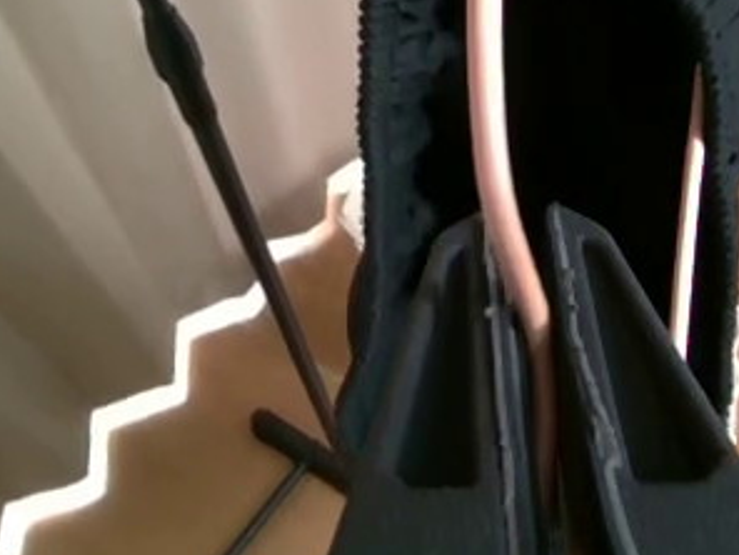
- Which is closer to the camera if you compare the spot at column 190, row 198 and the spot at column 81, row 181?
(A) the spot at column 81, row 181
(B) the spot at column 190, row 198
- A
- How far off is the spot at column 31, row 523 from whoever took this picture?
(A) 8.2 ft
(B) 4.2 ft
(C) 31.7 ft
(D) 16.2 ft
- B
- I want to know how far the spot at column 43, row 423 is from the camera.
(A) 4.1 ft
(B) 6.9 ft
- A
